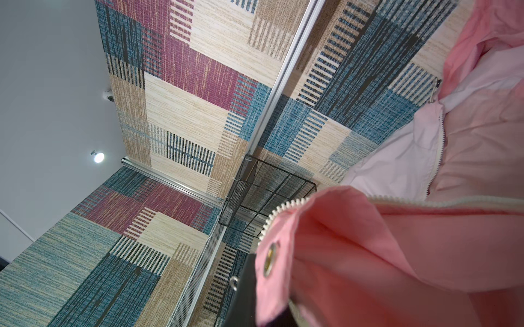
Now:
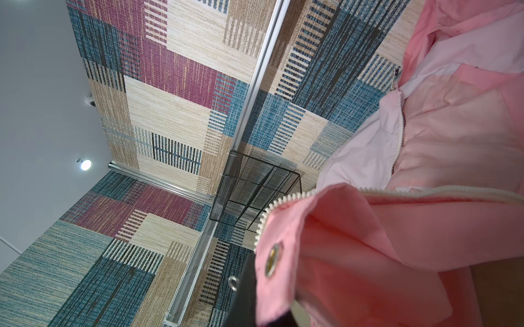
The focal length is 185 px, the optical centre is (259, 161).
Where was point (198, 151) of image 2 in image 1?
[211, 153]
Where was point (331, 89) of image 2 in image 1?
[358, 97]
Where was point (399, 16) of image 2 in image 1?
[442, 23]
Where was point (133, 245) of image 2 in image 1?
[140, 244]
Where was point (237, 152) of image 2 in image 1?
[252, 157]
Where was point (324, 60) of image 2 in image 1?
[353, 66]
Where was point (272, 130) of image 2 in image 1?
[290, 136]
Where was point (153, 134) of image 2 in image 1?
[168, 133]
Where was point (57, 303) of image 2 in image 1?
[62, 298]
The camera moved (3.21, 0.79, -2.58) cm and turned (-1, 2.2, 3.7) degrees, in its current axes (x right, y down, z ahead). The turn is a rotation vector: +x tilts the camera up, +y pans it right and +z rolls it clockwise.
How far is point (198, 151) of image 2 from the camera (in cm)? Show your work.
In image 1: (211, 153)
Lens distortion: small
Without the rotation = (211, 153) rotated by (1, -2.2, -3.7) degrees = (203, 153)
Shift in x = 203 - 198 = 5 px, too small to triangulate
Estimated depth ≈ 80.1 cm
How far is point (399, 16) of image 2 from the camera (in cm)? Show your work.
In image 1: (442, 23)
Lens distortion: small, but non-square pixels can throw off triangulation
Estimated depth ≈ 43.8 cm
